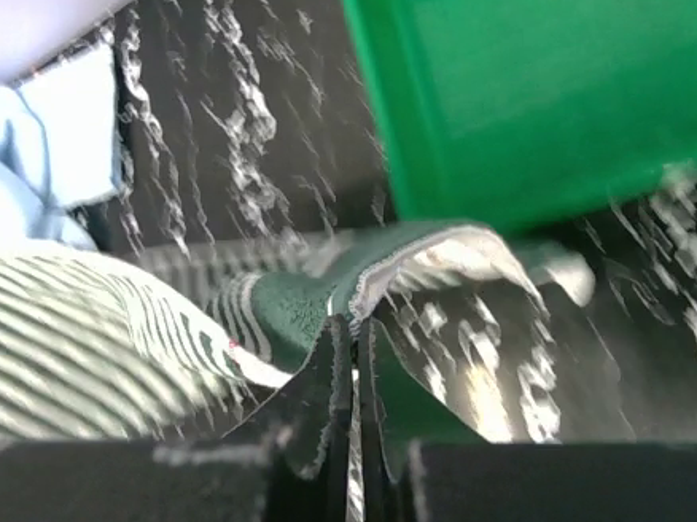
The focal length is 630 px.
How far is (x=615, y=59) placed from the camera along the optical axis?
1.364ft

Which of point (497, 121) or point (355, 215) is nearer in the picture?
point (497, 121)

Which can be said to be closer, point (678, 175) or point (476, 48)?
point (678, 175)

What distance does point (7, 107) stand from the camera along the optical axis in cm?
73.3

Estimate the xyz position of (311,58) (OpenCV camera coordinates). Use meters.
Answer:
(-0.033, -0.179, 0.547)

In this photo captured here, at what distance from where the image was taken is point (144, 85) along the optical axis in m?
0.66

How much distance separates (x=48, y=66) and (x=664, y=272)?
70.0 cm

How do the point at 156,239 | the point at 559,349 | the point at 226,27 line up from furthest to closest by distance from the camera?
the point at 156,239 → the point at 226,27 → the point at 559,349

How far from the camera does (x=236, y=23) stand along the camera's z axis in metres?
0.59

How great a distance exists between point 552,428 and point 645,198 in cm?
17.1

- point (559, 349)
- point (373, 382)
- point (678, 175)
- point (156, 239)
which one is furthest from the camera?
point (156, 239)

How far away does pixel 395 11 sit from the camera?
49.1 cm

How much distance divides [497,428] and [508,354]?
56 millimetres

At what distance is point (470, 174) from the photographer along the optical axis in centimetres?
46.9

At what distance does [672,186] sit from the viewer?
39.8cm

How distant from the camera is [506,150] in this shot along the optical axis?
454 mm

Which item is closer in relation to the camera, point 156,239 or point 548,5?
point 548,5

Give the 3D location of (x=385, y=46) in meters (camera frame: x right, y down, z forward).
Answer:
(0.028, -0.161, 0.467)

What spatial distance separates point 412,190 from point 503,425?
0.18m

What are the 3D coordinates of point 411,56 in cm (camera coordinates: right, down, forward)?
(5.0, -16.2, 48.9)

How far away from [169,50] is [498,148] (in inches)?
14.59

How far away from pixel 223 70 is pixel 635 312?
42.5 cm

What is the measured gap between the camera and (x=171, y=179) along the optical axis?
25.00 inches
